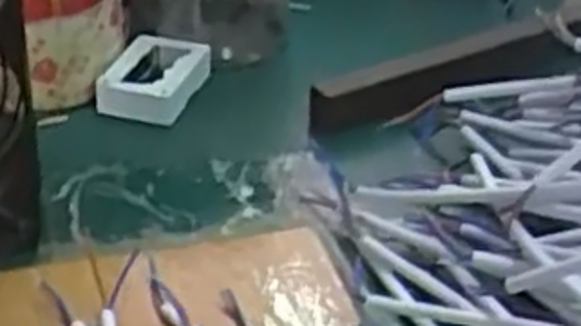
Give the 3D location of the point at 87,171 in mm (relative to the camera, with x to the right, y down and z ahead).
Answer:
(-90, 4, 503)

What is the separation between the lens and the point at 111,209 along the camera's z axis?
48.6 centimetres

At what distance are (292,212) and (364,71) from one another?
91 mm

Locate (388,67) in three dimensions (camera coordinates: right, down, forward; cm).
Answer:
(4.5, -4.4, 53.6)

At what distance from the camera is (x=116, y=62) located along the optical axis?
0.542m

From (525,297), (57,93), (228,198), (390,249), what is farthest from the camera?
(57,93)

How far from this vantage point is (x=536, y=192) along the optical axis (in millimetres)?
406

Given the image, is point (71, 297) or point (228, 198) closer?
point (71, 297)

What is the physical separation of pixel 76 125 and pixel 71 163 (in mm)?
31

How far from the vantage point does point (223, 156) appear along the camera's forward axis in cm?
51.0

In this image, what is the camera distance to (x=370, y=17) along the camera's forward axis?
620 mm

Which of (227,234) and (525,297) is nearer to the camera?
(525,297)

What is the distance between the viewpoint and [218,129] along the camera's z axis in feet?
1.727

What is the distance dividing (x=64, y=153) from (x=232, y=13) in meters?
0.156

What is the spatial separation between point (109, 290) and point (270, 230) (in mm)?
75

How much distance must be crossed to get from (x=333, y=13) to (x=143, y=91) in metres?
0.150

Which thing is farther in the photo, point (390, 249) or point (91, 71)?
point (91, 71)

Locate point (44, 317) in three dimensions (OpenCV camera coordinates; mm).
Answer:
(-90, 57, 414)

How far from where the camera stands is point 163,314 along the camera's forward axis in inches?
16.48

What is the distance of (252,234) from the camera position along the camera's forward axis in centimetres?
46.6

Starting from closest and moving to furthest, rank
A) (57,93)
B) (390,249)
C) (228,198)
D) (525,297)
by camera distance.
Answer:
(525,297)
(390,249)
(228,198)
(57,93)

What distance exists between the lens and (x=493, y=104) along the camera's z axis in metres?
0.505

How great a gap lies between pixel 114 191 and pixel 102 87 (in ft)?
0.222
